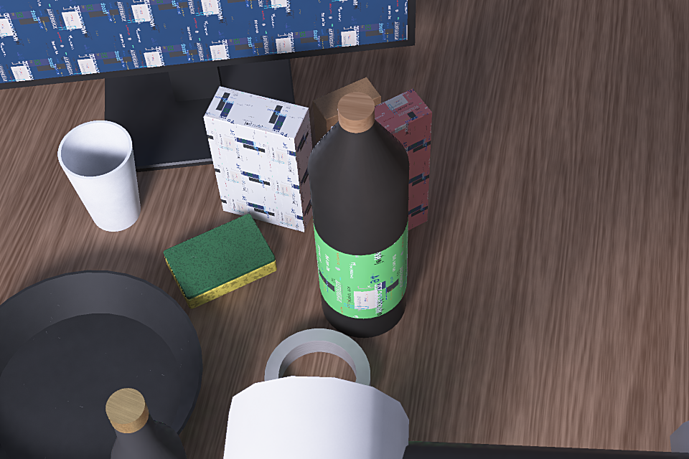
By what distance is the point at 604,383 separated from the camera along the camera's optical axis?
113.3 centimetres

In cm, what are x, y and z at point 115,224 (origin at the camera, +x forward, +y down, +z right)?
(124.1, -0.5, -24.5)

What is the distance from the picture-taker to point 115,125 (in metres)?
1.192

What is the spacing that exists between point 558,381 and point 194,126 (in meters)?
0.501

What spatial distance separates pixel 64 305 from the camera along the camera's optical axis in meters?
1.183

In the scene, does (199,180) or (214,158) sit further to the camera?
(199,180)

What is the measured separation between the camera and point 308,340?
1.143m

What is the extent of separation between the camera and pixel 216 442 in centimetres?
111.2

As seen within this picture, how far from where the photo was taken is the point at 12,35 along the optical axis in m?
1.211

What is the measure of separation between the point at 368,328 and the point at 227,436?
56.2 centimetres

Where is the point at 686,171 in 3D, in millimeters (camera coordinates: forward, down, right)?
(1272, -64, 376)

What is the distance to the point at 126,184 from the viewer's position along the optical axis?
3.914ft

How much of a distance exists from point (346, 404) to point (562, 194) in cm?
73.5

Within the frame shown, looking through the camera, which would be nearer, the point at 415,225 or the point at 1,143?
the point at 415,225

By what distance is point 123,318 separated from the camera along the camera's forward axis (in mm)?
1188

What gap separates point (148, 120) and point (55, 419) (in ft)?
1.228

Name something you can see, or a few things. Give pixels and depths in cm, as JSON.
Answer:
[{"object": "cup", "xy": [99, 158], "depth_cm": 123.4}, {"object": "box", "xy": [261, 157], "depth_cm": 115.4}]
